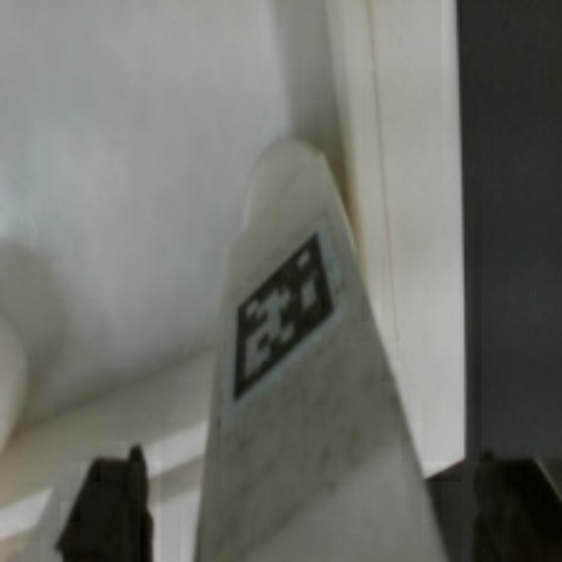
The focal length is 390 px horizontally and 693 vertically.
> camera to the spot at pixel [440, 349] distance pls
11.7cm
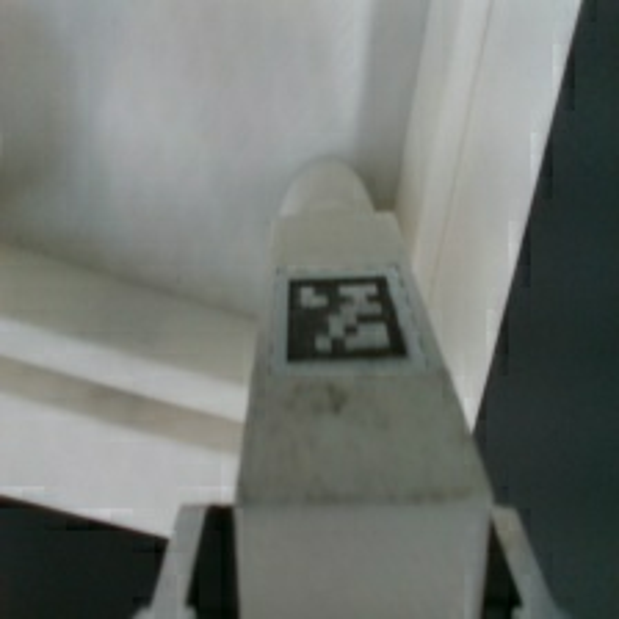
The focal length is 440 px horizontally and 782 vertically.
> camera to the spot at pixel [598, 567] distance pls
18.0cm
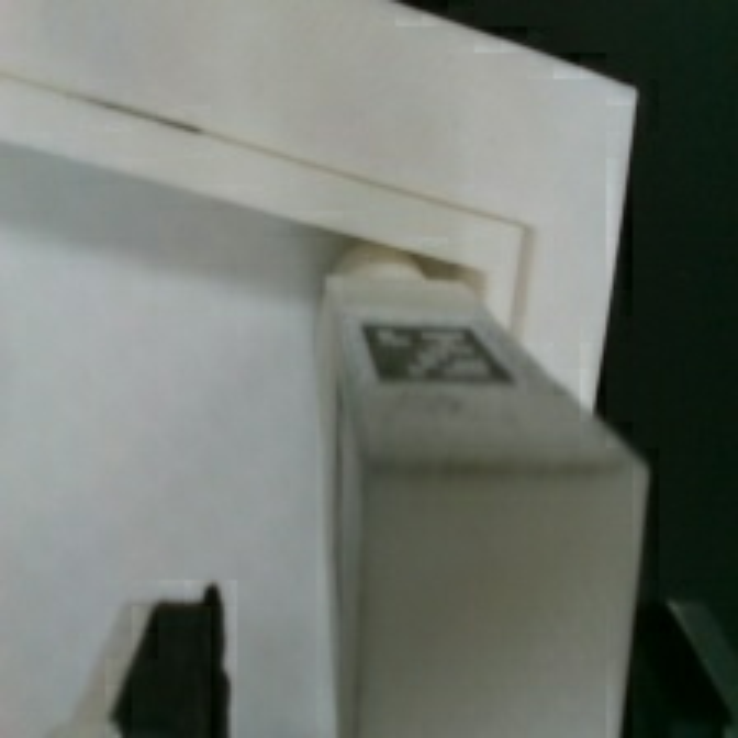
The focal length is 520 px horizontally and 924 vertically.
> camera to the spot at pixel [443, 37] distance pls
10.5cm
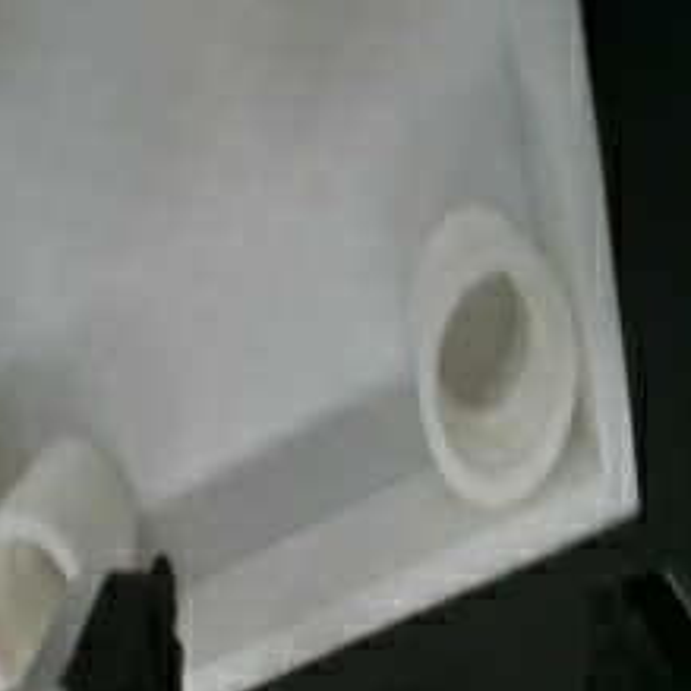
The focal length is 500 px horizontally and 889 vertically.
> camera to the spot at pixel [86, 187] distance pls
12.8cm
